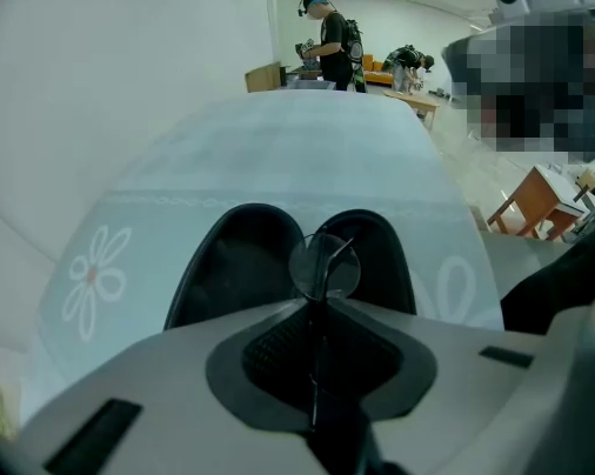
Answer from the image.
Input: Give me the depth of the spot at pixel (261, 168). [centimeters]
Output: Somewhere near 21.6 centimeters.
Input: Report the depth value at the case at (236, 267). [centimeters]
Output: 12.8 centimeters.
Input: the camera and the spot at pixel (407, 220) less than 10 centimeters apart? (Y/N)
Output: N
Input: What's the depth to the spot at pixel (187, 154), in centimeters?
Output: Close to 26.0 centimeters.
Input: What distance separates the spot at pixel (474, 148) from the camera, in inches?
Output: 61.1 inches from the camera.
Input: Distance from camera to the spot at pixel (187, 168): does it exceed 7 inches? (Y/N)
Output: Y
